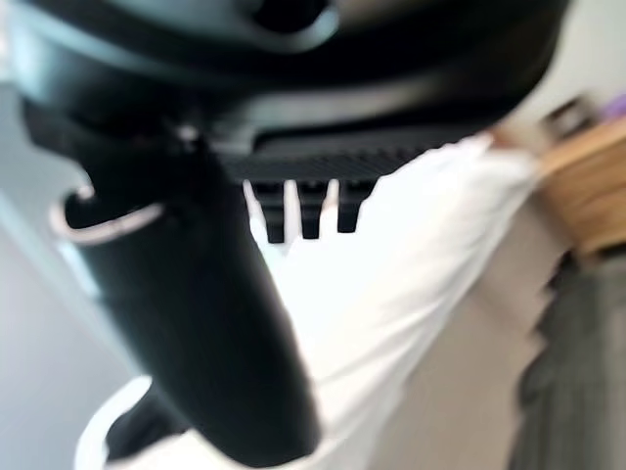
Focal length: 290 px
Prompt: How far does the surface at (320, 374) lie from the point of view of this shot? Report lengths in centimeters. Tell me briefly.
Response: Roughly 50.0 centimetres.

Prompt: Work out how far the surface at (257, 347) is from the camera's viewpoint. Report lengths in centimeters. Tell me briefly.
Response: Approximately 8.2 centimetres.

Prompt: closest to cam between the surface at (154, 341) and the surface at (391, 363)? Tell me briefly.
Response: It's the surface at (154, 341).

